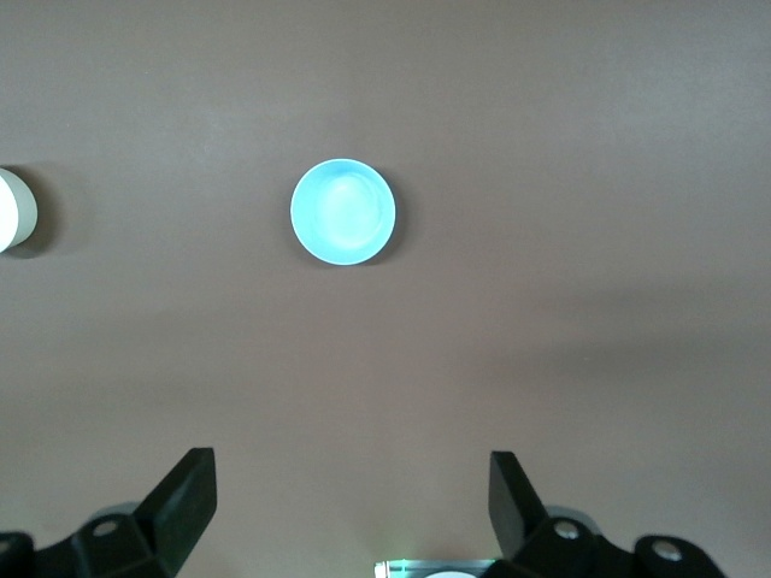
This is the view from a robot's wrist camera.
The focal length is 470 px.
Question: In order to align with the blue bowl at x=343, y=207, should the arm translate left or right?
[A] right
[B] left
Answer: B

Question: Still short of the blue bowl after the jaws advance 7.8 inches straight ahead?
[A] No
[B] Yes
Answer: B

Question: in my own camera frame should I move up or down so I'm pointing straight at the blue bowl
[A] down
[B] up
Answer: B

